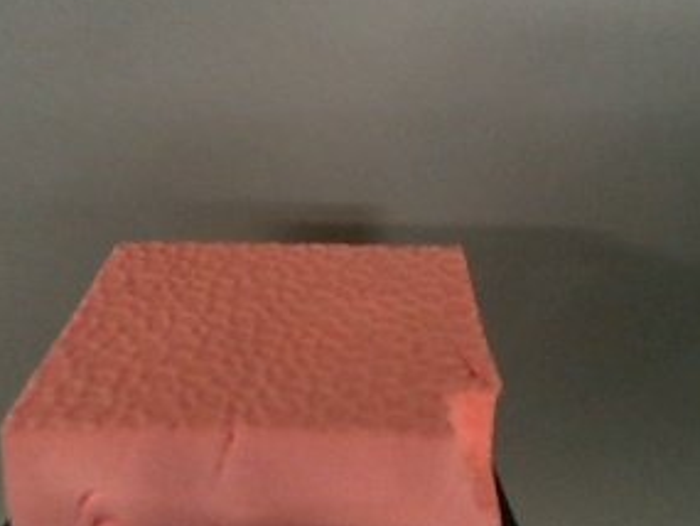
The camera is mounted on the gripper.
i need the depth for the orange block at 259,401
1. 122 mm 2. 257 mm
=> 1
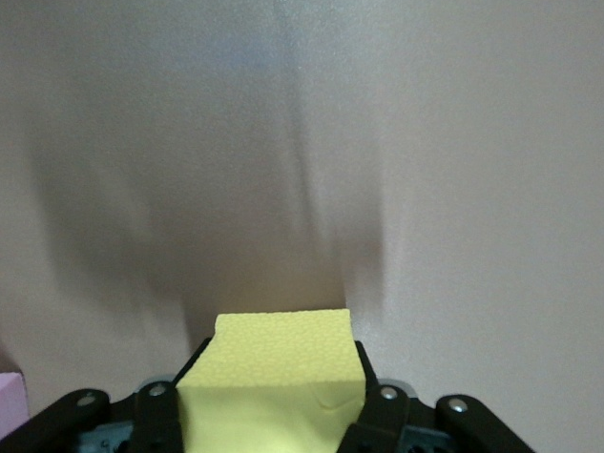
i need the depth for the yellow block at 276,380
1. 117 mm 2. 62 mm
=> 1
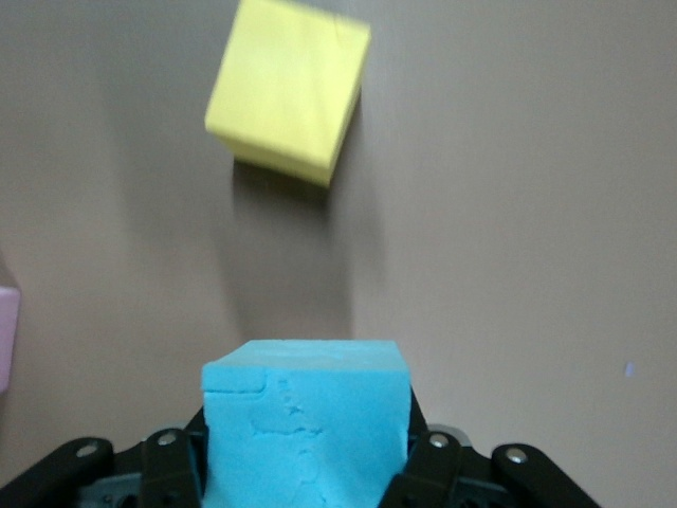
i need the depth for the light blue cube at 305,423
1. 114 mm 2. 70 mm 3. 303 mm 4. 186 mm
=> 1
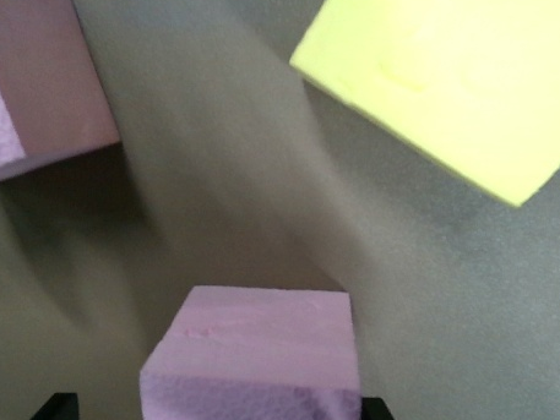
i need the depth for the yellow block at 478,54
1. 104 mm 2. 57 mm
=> 1
